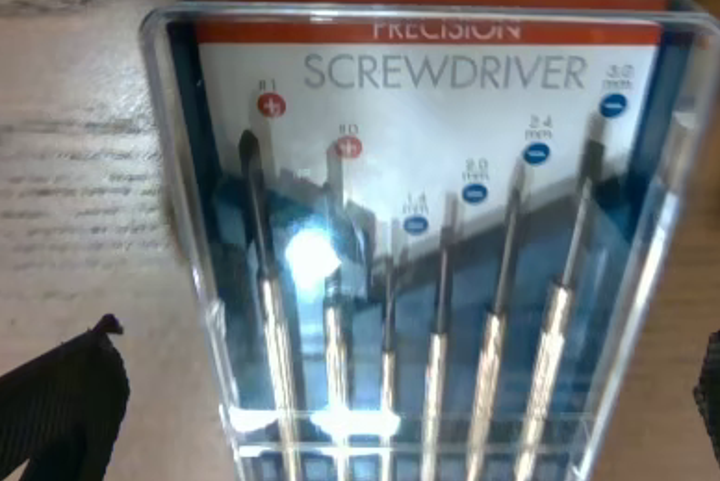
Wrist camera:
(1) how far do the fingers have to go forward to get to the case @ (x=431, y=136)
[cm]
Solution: 1.4 centimeters.
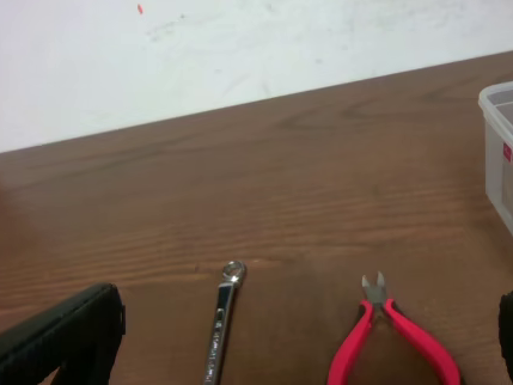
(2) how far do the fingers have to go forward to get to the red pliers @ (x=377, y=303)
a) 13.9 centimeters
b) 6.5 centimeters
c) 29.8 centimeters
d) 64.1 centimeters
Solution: a
